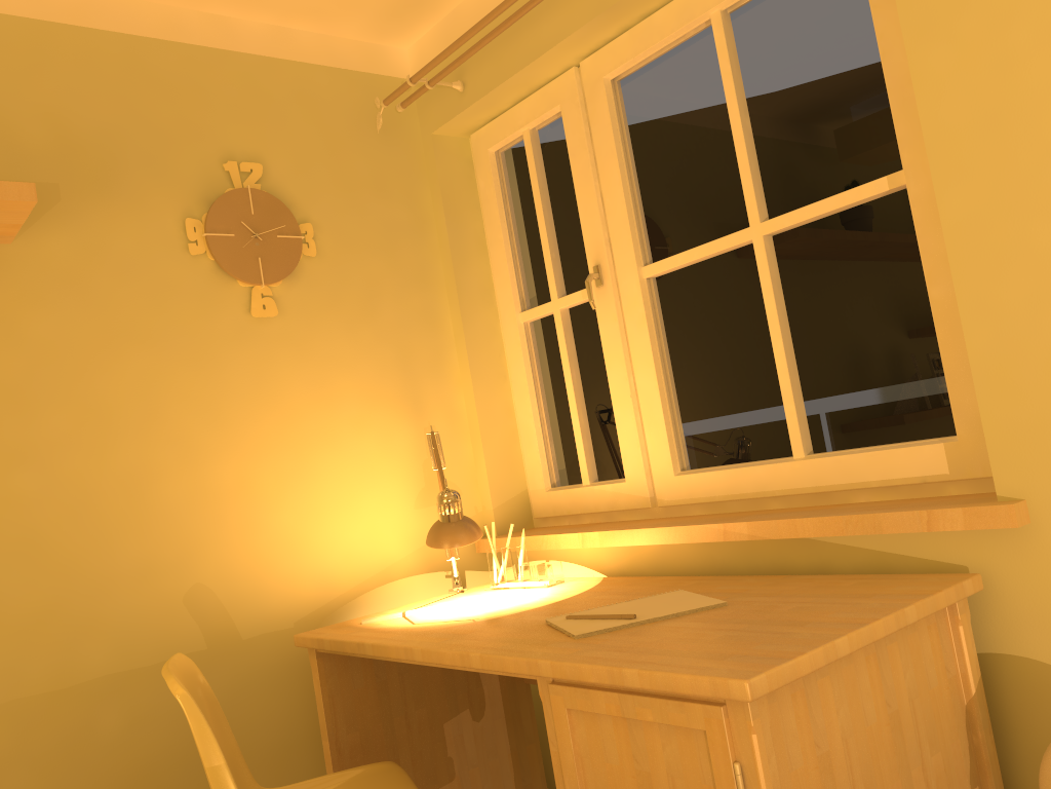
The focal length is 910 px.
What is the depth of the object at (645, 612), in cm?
176.1
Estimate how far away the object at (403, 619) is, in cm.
227.7
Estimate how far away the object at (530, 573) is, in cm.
243.4
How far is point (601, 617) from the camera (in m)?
1.729
